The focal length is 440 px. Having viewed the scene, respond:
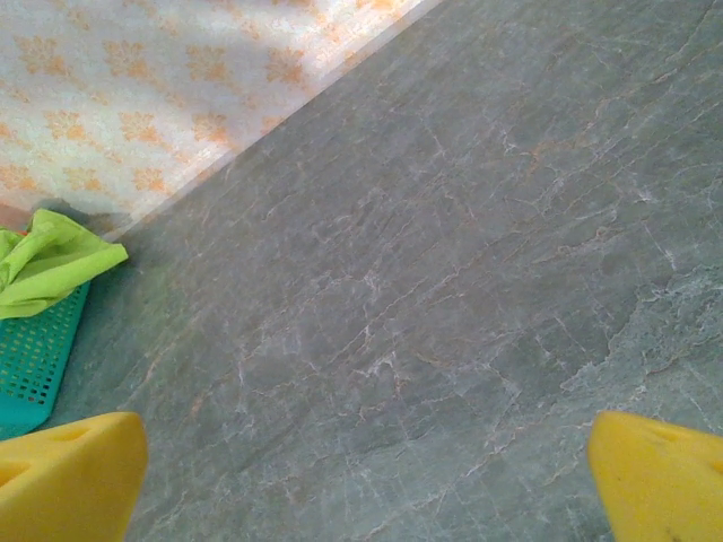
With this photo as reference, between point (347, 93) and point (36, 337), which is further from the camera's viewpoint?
point (36, 337)

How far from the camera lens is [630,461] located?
0.081 meters

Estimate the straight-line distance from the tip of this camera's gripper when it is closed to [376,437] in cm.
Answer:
19.9

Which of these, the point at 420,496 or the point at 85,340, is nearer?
the point at 420,496

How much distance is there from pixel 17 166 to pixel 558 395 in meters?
0.755

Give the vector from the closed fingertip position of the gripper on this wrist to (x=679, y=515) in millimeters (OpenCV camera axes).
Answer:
(49, 4, -25)

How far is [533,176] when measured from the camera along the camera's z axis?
29.6 centimetres

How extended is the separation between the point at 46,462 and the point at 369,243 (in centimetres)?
30.4

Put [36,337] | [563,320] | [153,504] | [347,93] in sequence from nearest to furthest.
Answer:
1. [563,320]
2. [153,504]
3. [347,93]
4. [36,337]

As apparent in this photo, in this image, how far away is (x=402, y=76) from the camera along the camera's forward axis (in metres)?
0.446

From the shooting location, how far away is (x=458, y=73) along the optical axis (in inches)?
15.49

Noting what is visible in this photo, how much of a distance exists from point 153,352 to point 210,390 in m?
0.137

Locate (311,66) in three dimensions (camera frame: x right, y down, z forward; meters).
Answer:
(-0.069, -0.253, 0.552)

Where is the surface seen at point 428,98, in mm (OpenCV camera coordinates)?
(57, -154, 403)

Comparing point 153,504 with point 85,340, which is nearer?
point 153,504

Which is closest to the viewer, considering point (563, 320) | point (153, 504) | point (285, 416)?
point (563, 320)

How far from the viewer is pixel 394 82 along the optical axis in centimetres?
44.9

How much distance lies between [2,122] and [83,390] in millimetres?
367

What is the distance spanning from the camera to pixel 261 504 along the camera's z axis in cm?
30.9

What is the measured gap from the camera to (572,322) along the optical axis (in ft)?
0.784

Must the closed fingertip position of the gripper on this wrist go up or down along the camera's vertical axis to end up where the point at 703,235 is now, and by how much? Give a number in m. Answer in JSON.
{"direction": "up", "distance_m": 0.051}

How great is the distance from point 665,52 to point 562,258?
15.3 centimetres

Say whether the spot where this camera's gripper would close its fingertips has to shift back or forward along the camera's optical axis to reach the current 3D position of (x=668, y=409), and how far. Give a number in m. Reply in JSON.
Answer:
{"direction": "forward", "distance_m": 0.103}

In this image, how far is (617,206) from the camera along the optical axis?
25.3 centimetres

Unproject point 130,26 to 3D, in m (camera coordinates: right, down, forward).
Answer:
(-0.268, -0.274, 0.497)

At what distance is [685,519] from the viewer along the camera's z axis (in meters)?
0.068

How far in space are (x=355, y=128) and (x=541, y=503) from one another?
0.367 m
